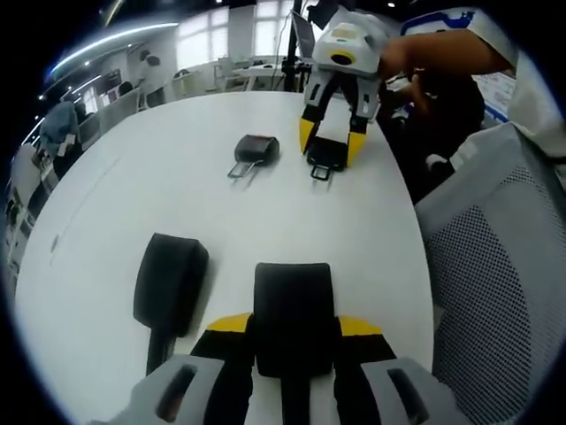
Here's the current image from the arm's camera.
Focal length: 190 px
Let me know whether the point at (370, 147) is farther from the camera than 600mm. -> No
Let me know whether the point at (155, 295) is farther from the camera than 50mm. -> Yes
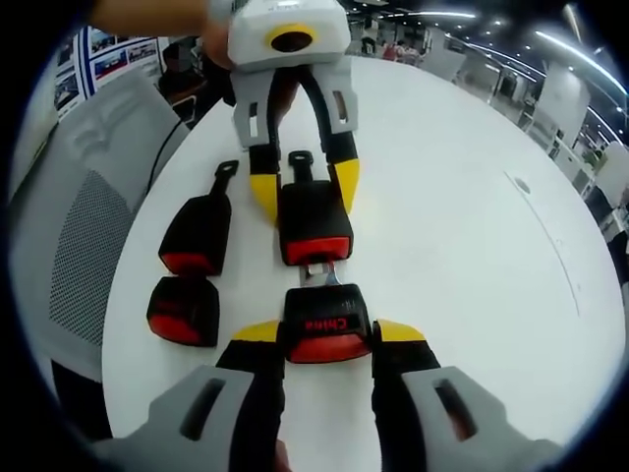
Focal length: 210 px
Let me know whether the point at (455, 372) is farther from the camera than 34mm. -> Yes
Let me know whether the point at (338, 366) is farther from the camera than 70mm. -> Yes
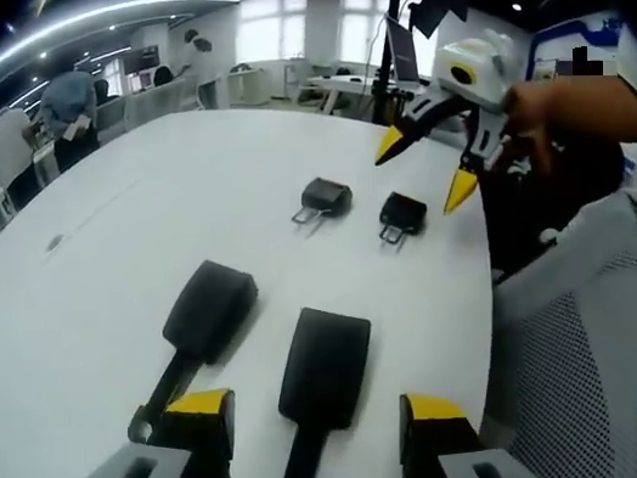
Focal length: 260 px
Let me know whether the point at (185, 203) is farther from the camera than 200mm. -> Yes
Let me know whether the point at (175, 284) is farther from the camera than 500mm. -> No
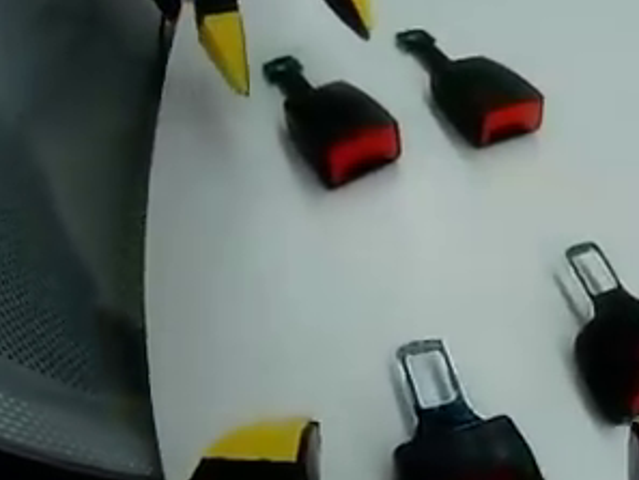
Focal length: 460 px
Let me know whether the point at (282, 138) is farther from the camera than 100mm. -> Yes
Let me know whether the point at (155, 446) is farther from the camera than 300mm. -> No
